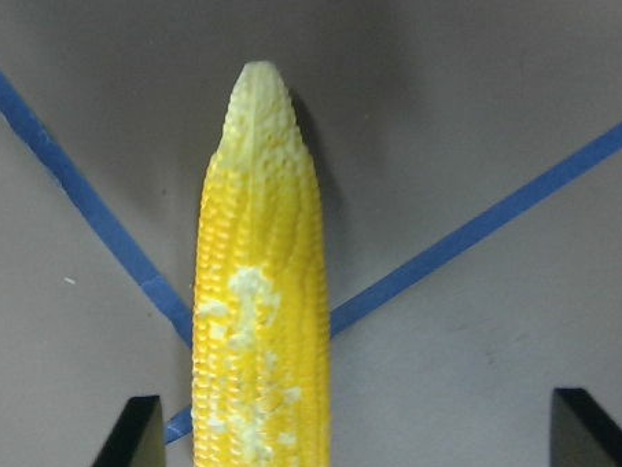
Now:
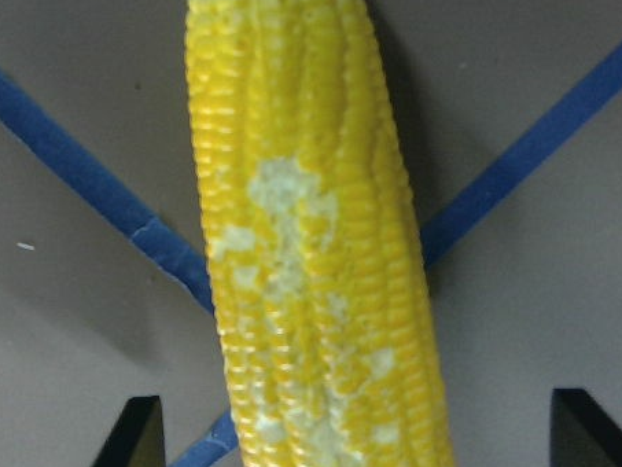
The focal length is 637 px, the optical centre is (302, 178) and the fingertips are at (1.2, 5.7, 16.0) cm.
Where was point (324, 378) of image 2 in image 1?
[256, 400]
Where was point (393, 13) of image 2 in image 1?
[337, 172]
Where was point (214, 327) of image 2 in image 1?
[190, 355]
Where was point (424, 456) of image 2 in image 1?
[310, 456]
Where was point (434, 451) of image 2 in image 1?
[316, 454]
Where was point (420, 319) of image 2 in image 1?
[319, 374]
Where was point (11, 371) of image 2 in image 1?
[45, 360]
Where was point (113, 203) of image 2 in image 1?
[133, 262]
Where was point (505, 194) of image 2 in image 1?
[392, 296]
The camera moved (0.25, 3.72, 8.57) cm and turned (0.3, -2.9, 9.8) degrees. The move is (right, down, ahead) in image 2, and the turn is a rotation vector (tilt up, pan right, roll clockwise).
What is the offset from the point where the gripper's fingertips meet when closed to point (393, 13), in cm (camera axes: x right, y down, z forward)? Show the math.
Same point in image 1: (337, 172)
Lens distortion: small
Without the rotation = (337, 172) rotated by (-0.3, 2.9, -9.8) degrees = (368, 167)
Shift in y = 167 - 13 = 154 px
Pixels from centre = 167 - 178 = -11 px
Depth = (focal length * move down - pixels from centre * move ahead) / shift = (637 * 3.72 - (-11) * 8.57) / 154 = (2369.64 - (-94.27)) / 154 = 2463.91 / 154 = 16.0 cm
Right of the camera = (x - centre x) * depth / focal length = (393 - 302) * 16.0 / 637 = 2.3 cm
Down from the camera = (y - centre y) * depth / focal length = (13 - 178) * 16.0 / 637 = -4.1 cm
Offset = (right, down, depth) - fingertips = (2.3, -4.1, 16.0) - (1.2, 5.7, 16.0) = (1.1, -9.8, 0.0) cm
Between the fingers? no
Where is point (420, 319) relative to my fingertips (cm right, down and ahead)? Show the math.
Same point in image 1: (319, 374)
Lens distortion: small
Without the rotation = (319, 374) rotated by (-0.3, 2.9, -9.8) degrees = (385, 370)
Shift in y = 370 - 319 = 51 px
Pixels from centre = 370 - 178 = 192 px
Depth = (focal length * move down - pixels from centre * move ahead) / shift = (637 * 3.72 - 192 * 8.57) / 51 = (2369.64 - 1645.44) / 51 = 724.2 / 51 = 14.2 cm
Right of the camera = (x - centre x) * depth / focal length = (420 - 302) * 14.2 / 637 = 2.6 cm
Down from the camera = (y - centre y) * depth / focal length = (319 - 178) * 14.2 / 637 = 3.1 cm
Offset = (right, down, depth) - fingertips = (2.6, 3.1, 14.2) - (1.2, 5.7, 16.0) = (1.4, -2.6, -1.8) cm
Between the fingers? no
